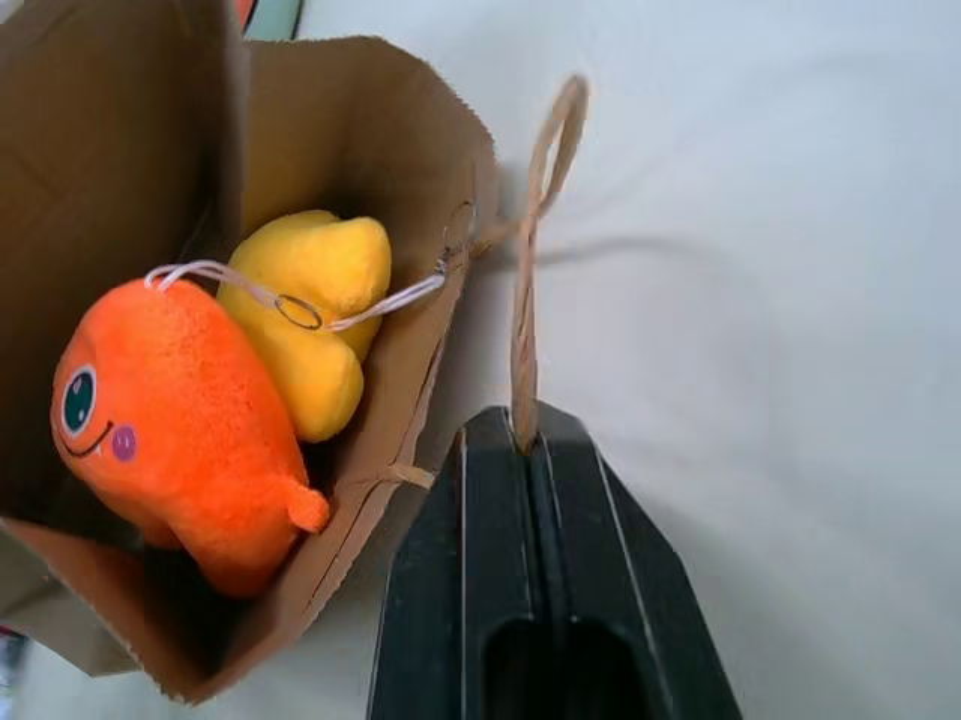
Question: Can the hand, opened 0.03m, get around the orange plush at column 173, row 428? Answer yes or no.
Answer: No.

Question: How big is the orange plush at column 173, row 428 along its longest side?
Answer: 0.088m.

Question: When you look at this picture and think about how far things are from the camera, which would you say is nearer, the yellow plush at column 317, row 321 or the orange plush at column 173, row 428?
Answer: The orange plush.

